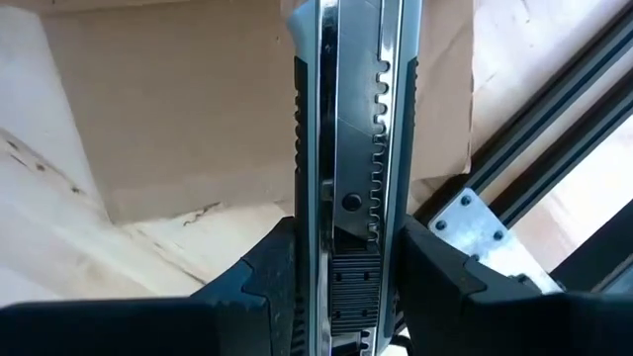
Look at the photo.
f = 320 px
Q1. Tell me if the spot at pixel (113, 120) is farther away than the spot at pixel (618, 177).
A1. no

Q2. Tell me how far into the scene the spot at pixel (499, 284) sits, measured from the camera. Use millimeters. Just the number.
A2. 63

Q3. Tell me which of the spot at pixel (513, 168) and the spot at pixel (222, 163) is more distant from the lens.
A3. spot at pixel (513, 168)

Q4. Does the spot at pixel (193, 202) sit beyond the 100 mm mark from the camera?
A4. yes

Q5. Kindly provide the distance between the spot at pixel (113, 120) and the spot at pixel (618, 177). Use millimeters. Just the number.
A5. 464

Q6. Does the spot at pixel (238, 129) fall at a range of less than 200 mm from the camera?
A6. no

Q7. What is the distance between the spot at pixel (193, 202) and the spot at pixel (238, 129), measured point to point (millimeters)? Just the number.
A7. 71

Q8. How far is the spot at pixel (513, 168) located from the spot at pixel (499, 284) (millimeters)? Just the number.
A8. 276

